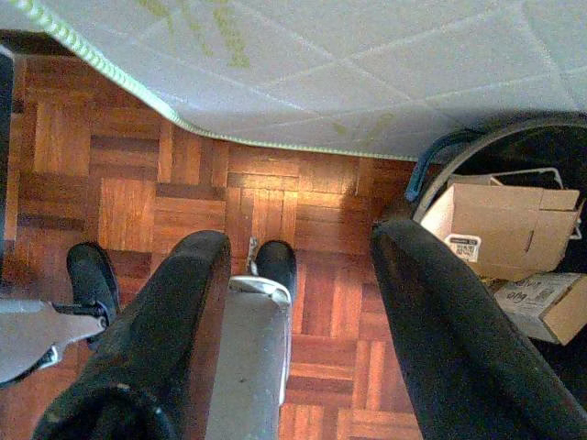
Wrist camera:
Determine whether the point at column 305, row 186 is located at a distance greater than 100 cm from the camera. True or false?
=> false
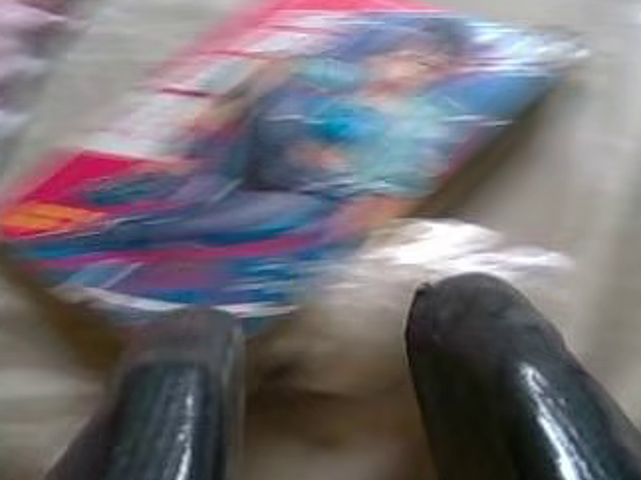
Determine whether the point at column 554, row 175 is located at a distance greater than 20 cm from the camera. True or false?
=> true
